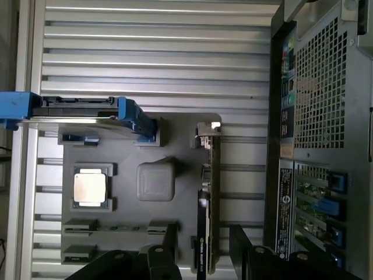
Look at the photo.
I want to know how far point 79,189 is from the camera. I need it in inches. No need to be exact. 12 inches
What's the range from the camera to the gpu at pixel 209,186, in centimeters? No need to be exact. 24 centimeters
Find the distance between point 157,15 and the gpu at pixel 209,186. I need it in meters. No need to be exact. 0.25 meters
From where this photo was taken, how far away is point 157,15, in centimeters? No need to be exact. 33 centimeters
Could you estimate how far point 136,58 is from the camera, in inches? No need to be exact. 13 inches
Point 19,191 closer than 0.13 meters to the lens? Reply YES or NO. NO
